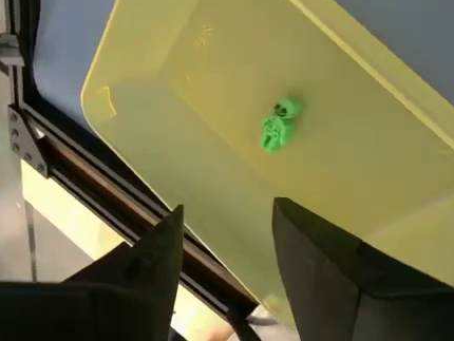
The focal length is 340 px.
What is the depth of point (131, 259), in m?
0.07
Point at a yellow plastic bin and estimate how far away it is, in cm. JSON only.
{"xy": [230, 38], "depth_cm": 20.0}
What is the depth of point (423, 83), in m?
0.16
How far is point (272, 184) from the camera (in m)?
0.23
